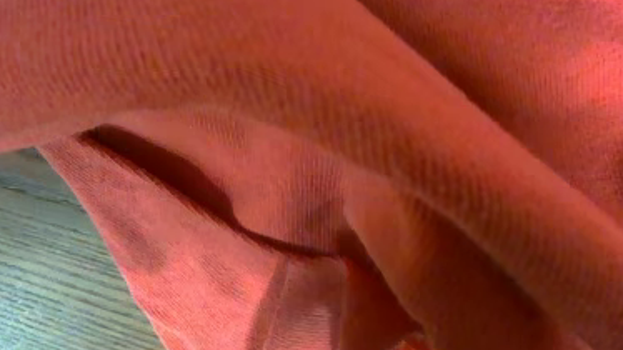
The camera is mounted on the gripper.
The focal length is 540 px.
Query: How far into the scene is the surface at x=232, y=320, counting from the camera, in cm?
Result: 11.2 cm
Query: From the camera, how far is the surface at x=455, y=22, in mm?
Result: 103 mm
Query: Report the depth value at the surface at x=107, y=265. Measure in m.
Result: 0.127 m
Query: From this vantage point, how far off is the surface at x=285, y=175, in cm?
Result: 9.8 cm
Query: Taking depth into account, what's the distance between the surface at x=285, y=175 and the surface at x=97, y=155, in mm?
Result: 39 mm
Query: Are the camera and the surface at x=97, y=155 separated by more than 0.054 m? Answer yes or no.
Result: yes
